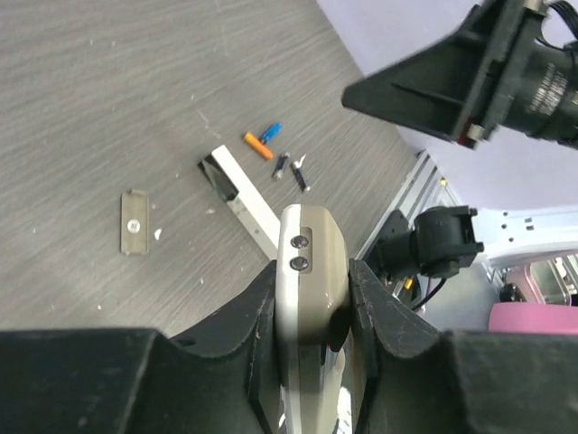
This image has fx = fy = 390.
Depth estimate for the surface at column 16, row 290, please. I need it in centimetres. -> About 30.4 cm from the camera.
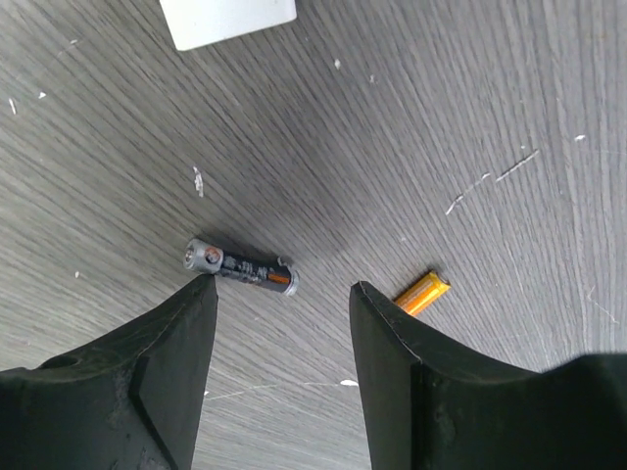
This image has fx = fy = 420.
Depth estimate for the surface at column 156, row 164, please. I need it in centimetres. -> About 11.5 cm from the camera.
